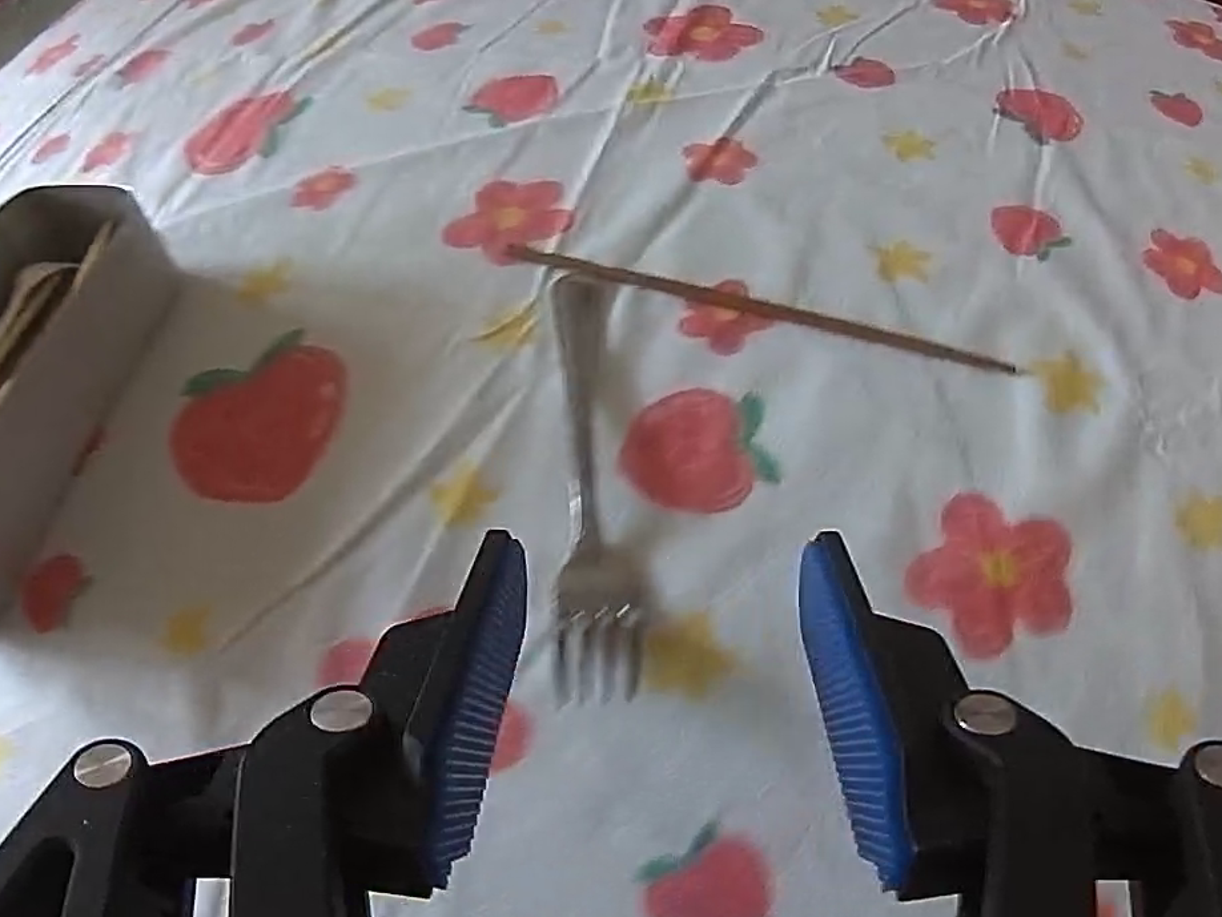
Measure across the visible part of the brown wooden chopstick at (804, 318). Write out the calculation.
Physical size ≈ 21.0 cm
Opposite edges: (509, 250), (1020, 368)
Size in the image = √((1020 − 509)² + (368 − 250)²) = 524 px
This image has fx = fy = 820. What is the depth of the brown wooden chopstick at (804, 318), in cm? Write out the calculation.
Distance from the camera = focal length × physical size ÷ size in the image = 820 × 21.0 ÷ 524 = 32.9 cm
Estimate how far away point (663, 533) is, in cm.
25.6
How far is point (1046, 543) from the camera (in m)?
0.242
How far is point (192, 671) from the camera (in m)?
0.229
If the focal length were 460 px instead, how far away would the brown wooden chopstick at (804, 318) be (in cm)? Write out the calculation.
Distance from the camera = focal length × physical size ÷ size in the image = 460 × 21.0 ÷ 524 = 18.4 cm
